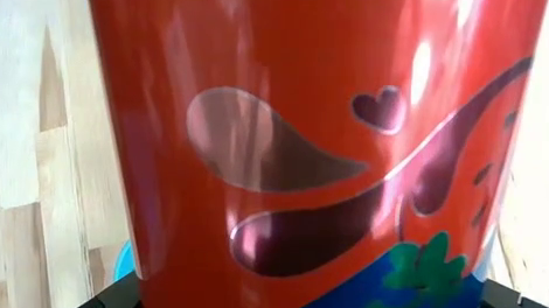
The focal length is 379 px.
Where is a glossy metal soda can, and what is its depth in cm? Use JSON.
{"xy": [320, 177], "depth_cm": 5.3}
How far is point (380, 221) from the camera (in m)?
0.055
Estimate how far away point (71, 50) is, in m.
0.384
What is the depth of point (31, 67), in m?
0.388
